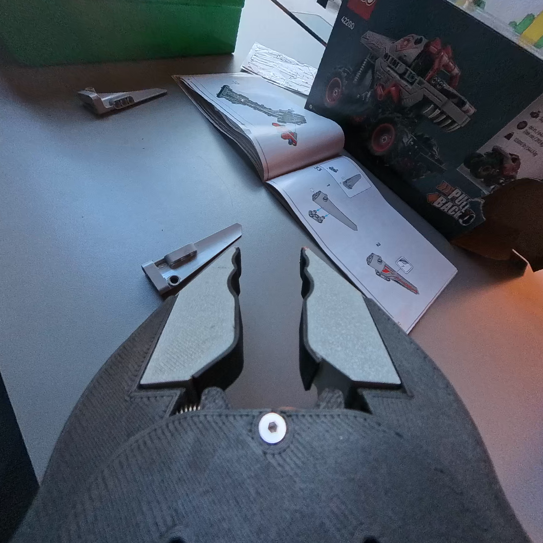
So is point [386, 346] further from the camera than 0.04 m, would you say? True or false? True
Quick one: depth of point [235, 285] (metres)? 0.113 m
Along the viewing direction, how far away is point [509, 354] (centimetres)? 21.5 cm
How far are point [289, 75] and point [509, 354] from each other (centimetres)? 46.3 cm
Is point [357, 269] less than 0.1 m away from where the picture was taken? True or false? False
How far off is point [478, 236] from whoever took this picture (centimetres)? 27.3 cm
